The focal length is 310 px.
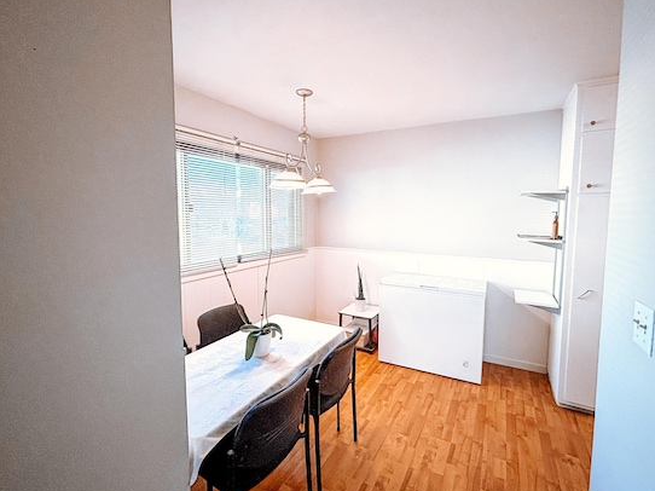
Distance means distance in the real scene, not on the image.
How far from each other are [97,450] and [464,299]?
2.65 meters

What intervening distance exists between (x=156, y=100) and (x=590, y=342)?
116 inches

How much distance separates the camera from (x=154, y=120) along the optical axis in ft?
2.21

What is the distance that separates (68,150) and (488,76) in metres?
2.39

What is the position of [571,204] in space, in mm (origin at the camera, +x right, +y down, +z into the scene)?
(1793, -303, 2245)

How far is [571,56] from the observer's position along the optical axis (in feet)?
5.76

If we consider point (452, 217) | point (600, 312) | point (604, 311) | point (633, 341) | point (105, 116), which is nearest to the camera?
point (105, 116)

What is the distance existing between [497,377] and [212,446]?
267 centimetres

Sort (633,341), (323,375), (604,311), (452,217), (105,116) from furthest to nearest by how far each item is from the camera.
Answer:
(452,217) → (323,375) → (604,311) → (633,341) → (105,116)

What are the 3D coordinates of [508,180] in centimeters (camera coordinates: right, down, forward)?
(174, -63, 293)

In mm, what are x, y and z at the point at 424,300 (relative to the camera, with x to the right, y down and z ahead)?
(902, 503, 2850)

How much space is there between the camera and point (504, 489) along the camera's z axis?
170 cm

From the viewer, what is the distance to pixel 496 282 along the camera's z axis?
3033 millimetres

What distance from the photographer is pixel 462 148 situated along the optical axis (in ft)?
10.2

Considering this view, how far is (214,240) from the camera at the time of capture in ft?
8.70

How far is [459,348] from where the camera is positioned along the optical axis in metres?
2.75

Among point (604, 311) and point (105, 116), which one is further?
point (604, 311)

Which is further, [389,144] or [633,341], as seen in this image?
[389,144]

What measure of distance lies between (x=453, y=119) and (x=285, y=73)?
72.0 inches

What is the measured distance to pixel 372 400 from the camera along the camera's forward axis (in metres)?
2.52

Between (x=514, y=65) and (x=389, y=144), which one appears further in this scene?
(x=389, y=144)

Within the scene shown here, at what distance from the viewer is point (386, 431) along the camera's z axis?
2.17 m

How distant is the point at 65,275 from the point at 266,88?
2.13 metres
